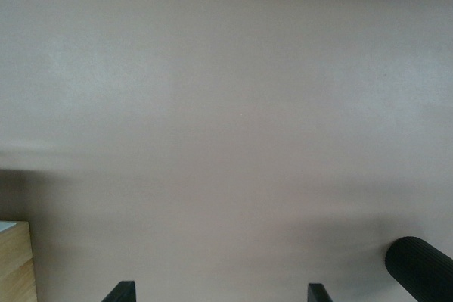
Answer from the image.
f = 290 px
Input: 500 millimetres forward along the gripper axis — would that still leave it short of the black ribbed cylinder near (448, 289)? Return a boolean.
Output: false
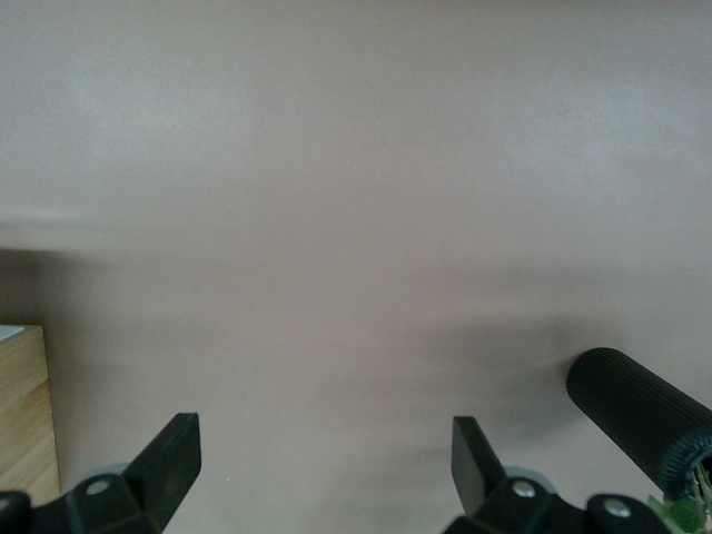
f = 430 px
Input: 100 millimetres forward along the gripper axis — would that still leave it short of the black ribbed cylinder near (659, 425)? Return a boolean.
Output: true
